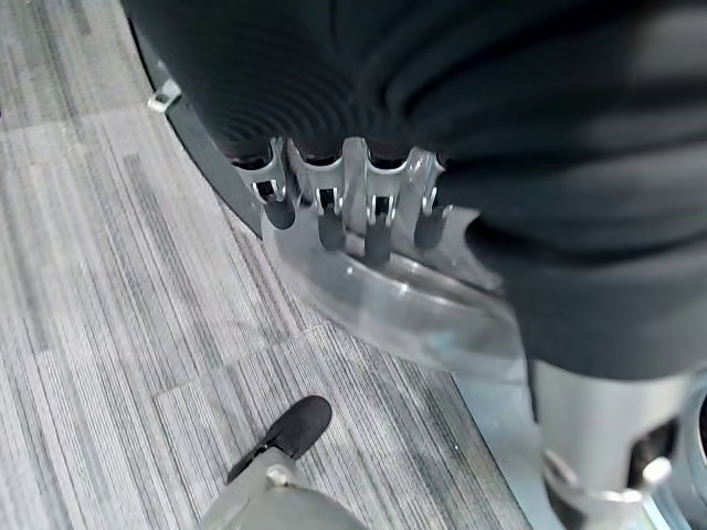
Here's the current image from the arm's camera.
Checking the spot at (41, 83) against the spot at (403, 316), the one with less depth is the spot at (403, 316).
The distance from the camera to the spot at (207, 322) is 56.1 cm.
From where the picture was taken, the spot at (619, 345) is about 7.4 cm away.
